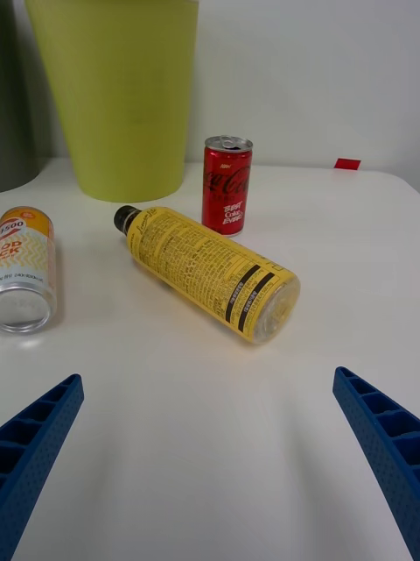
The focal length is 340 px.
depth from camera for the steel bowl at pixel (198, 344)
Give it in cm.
no steel bowl visible
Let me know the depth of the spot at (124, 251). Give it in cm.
38.1
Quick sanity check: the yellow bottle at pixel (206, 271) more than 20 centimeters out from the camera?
yes
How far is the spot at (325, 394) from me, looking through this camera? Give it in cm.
24.9
